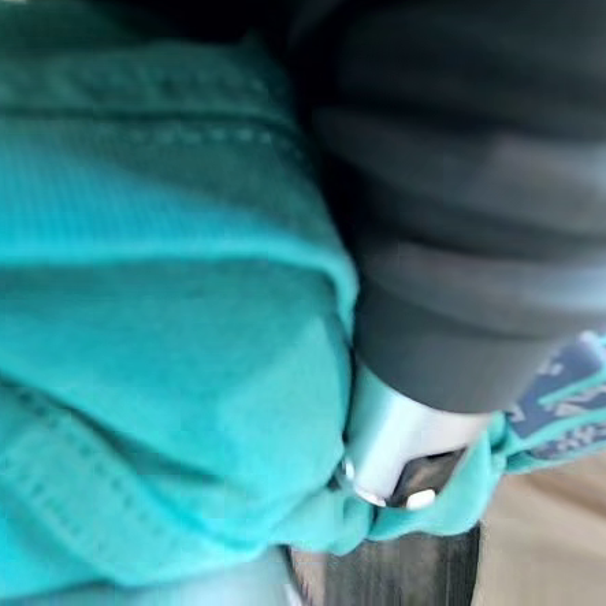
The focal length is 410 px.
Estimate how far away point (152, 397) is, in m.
0.066
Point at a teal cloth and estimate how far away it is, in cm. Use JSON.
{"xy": [93, 277], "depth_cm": 6.4}
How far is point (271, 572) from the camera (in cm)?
9.5
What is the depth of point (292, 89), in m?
0.075
